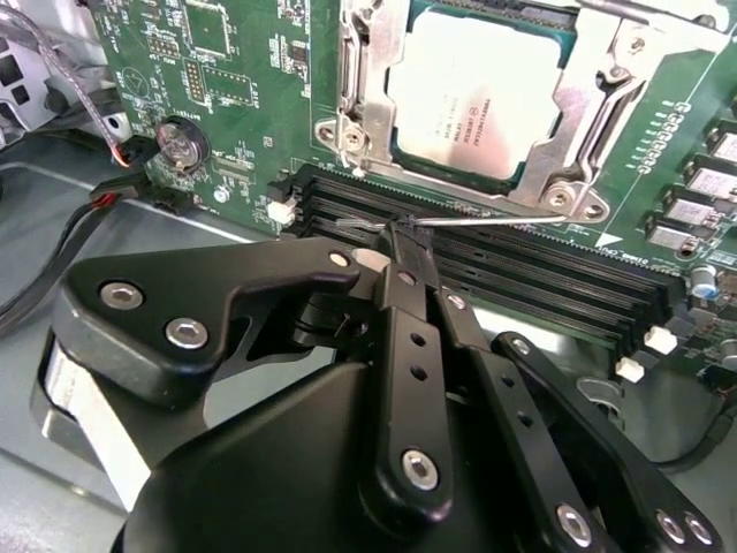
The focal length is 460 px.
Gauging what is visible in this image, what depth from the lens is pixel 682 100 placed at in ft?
0.38

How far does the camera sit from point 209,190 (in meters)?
0.21

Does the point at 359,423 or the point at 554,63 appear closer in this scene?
the point at 359,423

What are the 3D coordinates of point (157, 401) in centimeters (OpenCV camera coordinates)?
(-3.2, 1.9, 6.8)

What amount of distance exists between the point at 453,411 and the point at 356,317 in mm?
35

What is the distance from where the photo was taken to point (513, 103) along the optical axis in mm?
125

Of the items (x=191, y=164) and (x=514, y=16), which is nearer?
(x=514, y=16)

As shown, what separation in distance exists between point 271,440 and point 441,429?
27 mm

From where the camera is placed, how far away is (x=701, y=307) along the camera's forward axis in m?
0.15

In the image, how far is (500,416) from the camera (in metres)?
0.08

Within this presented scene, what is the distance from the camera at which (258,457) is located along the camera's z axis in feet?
0.20

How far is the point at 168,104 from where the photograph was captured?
18.3 centimetres

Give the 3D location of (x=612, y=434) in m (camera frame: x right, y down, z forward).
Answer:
(0.052, 0.034, 0.096)

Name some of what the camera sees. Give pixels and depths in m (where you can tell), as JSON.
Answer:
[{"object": "motherboard", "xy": [220, 103], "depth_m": 0.172}, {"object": "thin wire locking lever", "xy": [494, 220]}, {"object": "cpu cover", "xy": [599, 81], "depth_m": 0.115}]

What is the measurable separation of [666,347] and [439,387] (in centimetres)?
10.8

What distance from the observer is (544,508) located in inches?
2.61

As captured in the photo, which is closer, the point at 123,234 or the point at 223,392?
the point at 223,392

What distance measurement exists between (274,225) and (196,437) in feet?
0.51
